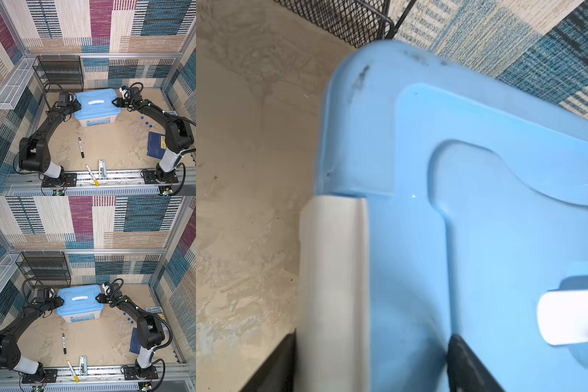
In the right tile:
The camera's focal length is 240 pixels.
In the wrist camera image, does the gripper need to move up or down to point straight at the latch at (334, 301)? up
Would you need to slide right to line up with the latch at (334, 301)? nope
